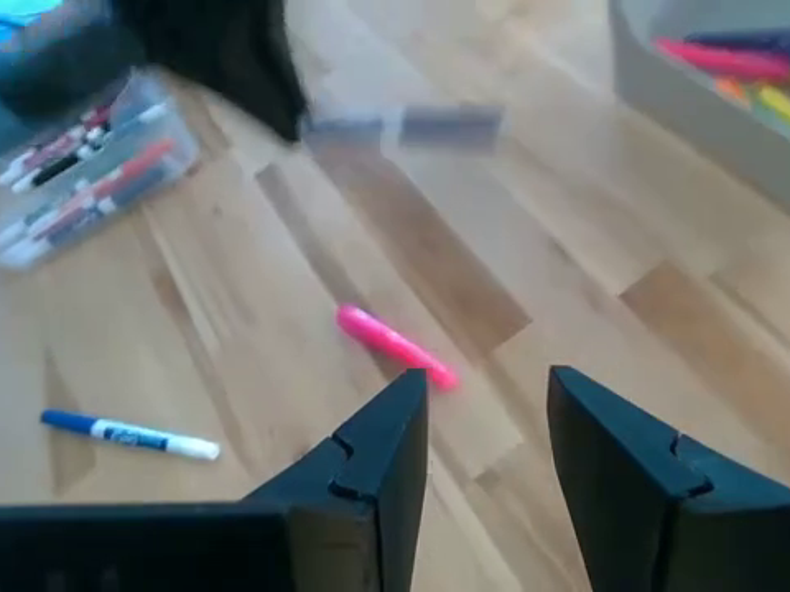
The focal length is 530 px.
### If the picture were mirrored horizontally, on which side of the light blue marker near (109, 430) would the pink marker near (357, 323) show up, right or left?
left

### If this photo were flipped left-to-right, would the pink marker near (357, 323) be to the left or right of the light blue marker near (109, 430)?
left

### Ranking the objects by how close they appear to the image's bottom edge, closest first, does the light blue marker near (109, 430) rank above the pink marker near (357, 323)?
yes

